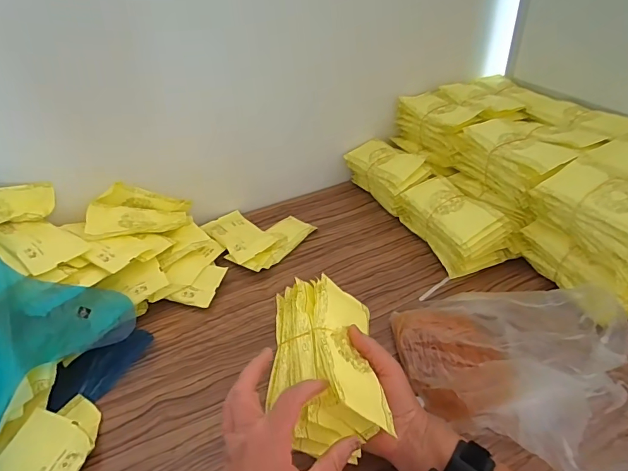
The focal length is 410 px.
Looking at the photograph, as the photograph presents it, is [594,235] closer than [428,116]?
Yes

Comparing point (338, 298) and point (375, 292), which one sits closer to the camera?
point (338, 298)

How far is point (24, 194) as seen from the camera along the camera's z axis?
2.140 ft

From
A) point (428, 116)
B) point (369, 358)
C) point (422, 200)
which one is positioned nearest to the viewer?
point (369, 358)

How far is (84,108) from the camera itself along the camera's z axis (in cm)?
96.8

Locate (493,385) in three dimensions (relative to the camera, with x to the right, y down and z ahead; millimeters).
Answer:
(210, 176, 479)

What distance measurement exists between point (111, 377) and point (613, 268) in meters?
0.673

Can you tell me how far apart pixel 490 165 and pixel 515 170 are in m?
0.054

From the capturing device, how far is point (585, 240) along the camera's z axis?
1.775 ft

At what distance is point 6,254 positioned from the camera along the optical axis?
0.580 meters

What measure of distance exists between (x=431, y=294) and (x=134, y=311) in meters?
0.451

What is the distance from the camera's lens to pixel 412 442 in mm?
401

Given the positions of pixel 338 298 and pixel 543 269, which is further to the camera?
pixel 543 269

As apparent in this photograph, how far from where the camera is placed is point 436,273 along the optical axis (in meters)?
0.669

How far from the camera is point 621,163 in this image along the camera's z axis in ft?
1.915

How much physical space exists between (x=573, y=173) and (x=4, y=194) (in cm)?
85.1

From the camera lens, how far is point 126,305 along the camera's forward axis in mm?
601

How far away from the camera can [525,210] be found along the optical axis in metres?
0.637

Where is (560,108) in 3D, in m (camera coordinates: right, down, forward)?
(0.449, -0.231, 0.744)

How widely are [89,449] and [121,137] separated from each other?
750 millimetres

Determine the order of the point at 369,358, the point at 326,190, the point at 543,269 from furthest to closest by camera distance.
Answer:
the point at 326,190 > the point at 543,269 > the point at 369,358

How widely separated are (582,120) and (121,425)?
86.1 cm

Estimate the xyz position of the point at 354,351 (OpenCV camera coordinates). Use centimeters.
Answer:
(4.3, 12.5, 43.9)
